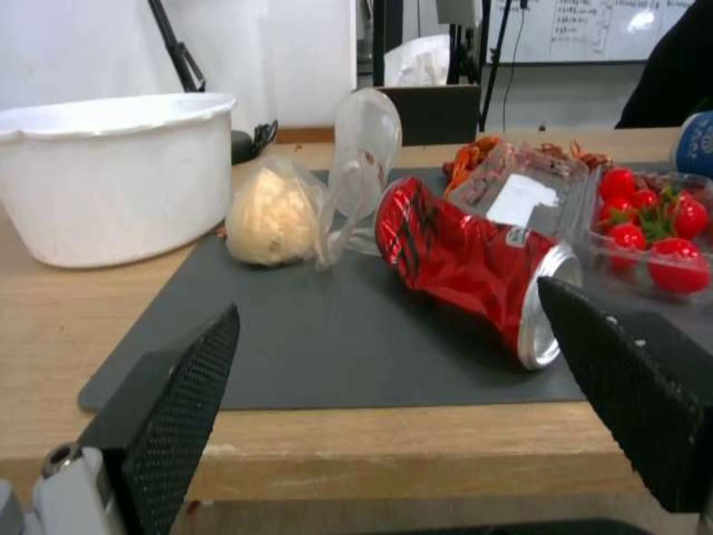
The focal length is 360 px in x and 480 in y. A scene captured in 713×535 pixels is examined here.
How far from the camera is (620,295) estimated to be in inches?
10.45

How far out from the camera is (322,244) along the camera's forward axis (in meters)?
0.301

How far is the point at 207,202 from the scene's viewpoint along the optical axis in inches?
14.38

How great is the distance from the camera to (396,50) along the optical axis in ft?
2.246

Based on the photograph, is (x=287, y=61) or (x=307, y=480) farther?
(x=287, y=61)

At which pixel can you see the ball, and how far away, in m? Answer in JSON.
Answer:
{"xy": [270, 218], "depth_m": 0.300}

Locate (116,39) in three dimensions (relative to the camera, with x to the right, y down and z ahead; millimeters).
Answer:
(-463, -335, 690)

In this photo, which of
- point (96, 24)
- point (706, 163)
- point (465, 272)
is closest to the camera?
point (465, 272)

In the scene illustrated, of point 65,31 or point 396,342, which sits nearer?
point 396,342

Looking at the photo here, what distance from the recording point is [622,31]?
2.363 meters

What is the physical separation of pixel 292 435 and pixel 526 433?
120mm

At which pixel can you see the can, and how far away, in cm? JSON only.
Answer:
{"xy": [469, 263], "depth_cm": 23.0}

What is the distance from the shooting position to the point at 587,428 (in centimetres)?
18.2

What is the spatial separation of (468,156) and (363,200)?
0.567 feet

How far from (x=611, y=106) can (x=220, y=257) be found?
3.272 m

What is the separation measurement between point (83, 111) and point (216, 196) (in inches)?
8.29

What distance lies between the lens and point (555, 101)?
2.687m

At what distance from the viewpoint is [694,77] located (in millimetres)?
1490

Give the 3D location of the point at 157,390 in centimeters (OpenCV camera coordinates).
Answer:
(-4.4, 2.0, 7.9)
